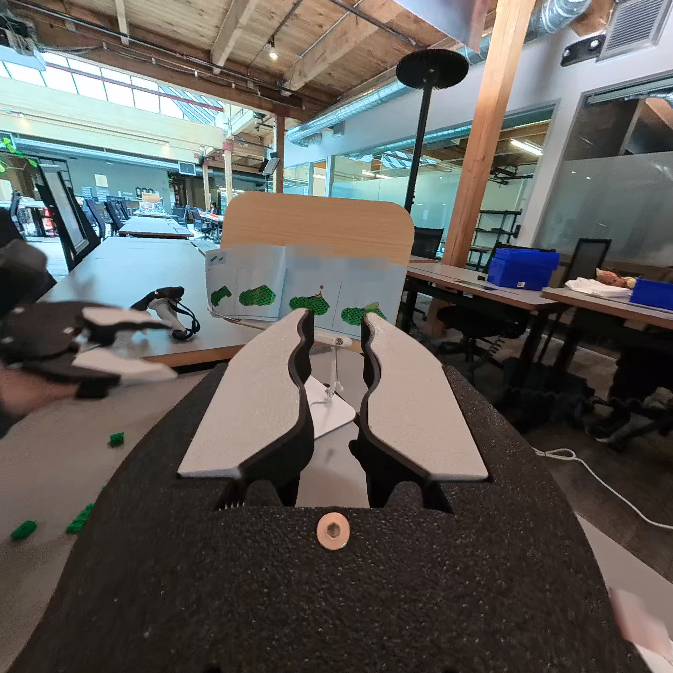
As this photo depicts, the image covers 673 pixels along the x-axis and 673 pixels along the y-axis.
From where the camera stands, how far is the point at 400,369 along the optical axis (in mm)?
91

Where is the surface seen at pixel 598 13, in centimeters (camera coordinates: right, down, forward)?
(226.0, -279.0, 243.9)

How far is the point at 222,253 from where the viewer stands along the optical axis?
0.515 meters

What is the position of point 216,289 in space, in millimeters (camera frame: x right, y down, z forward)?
(-223, -88, 524)

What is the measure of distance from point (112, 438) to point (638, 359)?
211.1cm

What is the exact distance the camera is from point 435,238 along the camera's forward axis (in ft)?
10.367

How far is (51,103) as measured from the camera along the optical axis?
4.596 meters

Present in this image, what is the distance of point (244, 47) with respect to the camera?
4.476m

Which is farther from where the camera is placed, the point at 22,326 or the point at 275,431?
the point at 22,326

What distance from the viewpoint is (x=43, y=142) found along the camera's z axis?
4.898m

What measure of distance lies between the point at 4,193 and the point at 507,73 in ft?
23.312

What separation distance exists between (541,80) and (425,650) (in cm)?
456.6

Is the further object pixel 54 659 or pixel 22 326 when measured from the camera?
pixel 22 326

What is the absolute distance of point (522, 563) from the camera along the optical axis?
0.046m

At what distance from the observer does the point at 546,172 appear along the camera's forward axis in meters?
3.077

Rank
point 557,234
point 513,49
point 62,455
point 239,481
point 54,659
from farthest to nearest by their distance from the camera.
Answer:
point 557,234 > point 513,49 > point 62,455 > point 239,481 > point 54,659

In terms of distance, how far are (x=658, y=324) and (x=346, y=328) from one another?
127.5 cm
